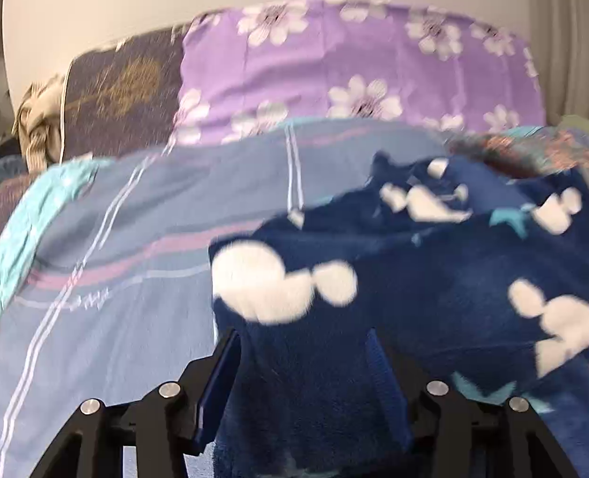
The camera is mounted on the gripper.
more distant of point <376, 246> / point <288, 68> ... point <288, 68>
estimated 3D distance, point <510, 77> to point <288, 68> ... 913 mm
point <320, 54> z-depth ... 808 mm
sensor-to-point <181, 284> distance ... 246 mm
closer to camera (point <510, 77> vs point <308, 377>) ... point <308, 377>
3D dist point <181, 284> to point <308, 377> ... 159 mm
